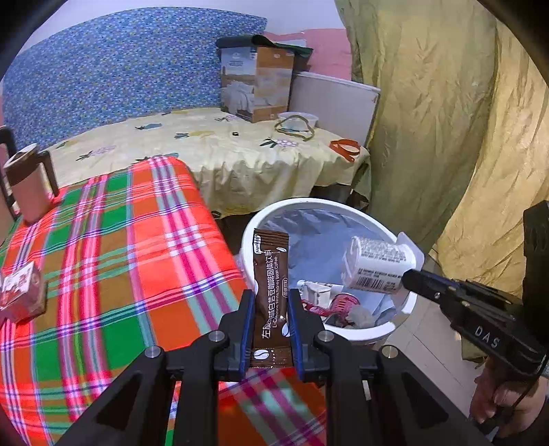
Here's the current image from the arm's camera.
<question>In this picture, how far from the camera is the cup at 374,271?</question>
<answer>6.3 inches</answer>
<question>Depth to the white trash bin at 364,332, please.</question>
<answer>6.7 inches</answer>
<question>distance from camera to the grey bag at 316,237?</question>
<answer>14.7 inches</answer>
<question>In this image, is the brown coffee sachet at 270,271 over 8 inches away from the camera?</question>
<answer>No</answer>
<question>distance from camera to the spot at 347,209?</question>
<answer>13.7 inches</answer>
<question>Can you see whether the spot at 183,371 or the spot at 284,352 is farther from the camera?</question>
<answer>The spot at 284,352</answer>
